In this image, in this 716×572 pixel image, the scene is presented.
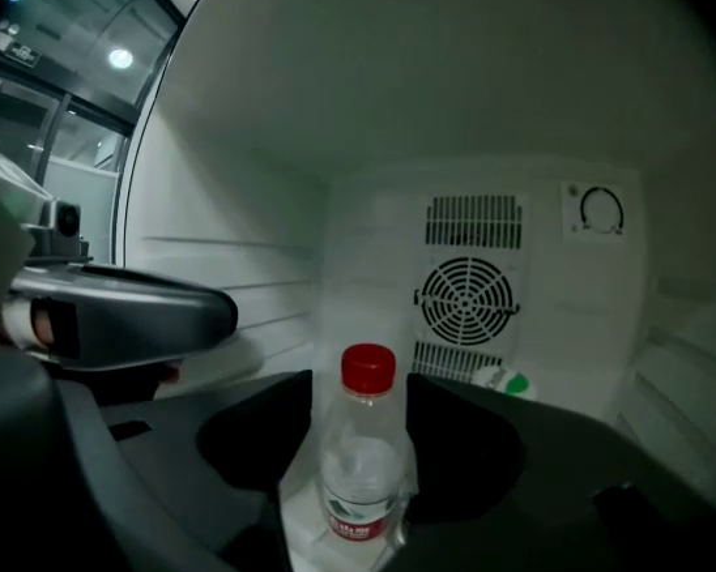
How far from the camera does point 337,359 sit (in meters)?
0.26

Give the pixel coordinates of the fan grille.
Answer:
[469, 301]

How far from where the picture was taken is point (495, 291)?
148 millimetres

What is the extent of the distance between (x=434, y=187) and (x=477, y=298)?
0.11m

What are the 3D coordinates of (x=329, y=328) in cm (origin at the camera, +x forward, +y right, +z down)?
(25.8, -3.7, 5.7)

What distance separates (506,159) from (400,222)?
0.392ft

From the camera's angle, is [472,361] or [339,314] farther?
[339,314]

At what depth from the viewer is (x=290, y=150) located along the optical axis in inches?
6.46

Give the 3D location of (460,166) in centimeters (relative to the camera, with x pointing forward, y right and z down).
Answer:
(15.6, 9.8, -11.4)

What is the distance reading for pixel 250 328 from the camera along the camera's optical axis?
0.18 meters

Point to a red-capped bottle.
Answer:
(362, 470)

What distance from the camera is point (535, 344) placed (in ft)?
0.44

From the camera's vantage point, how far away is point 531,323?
0.14m

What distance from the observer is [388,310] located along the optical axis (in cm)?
21.2

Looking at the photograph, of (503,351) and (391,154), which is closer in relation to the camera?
(503,351)

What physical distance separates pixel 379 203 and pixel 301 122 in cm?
11.4

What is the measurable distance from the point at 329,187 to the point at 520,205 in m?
0.22

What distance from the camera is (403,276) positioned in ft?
0.66
